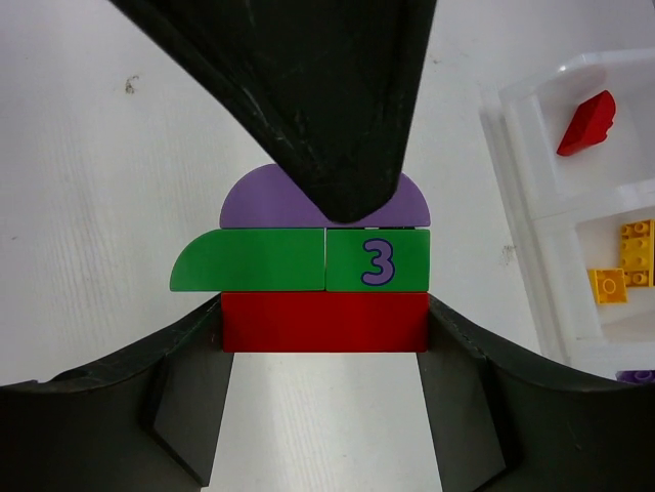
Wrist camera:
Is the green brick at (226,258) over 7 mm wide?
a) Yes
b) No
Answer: a)
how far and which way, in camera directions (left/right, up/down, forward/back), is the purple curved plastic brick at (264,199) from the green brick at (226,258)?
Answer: Right by 11 mm, up by 18 mm, back by 0 mm.
